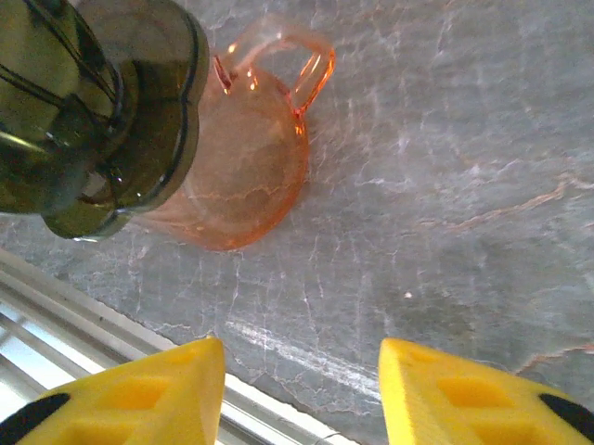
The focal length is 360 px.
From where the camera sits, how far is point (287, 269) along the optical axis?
19.6 cm

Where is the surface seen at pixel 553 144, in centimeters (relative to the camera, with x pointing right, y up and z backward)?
(10.6, 3.2, -15.0)

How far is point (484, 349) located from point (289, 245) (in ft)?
0.34

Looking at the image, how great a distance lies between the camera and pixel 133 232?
9.69 inches

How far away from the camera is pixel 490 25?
0.542 ft

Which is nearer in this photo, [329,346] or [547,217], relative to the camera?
[547,217]

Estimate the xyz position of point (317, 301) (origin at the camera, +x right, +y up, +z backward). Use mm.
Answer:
(9, -42, -187)

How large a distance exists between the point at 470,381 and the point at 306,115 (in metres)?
0.16

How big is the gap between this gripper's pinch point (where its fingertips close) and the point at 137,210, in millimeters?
70

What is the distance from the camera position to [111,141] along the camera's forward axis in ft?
0.38

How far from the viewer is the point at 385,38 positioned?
18.5 cm

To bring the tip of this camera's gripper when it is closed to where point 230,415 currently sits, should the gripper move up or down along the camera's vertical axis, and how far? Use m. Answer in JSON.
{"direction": "down", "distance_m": 0.073}

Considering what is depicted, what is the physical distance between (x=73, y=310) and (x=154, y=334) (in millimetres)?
83

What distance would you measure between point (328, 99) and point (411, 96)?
44 mm

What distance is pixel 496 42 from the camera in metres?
0.16

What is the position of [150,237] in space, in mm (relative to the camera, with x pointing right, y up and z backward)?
(-99, -12, -239)

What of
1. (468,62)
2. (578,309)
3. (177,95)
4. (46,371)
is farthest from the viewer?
(46,371)

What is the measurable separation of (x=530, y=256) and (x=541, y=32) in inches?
3.83

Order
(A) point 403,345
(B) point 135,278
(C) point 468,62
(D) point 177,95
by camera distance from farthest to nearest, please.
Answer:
1. (B) point 135,278
2. (C) point 468,62
3. (D) point 177,95
4. (A) point 403,345

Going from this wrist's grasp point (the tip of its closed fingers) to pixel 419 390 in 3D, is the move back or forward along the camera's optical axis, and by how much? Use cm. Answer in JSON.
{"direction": "back", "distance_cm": 2.9}

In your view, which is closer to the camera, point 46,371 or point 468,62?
point 468,62

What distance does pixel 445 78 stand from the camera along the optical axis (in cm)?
17.1

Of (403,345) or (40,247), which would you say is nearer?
(403,345)

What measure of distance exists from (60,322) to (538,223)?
0.31 meters

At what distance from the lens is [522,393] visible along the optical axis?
0.06m

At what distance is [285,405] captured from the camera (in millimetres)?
187

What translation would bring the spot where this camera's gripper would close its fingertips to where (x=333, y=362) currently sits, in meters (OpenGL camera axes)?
(0.016, -0.036, -0.087)
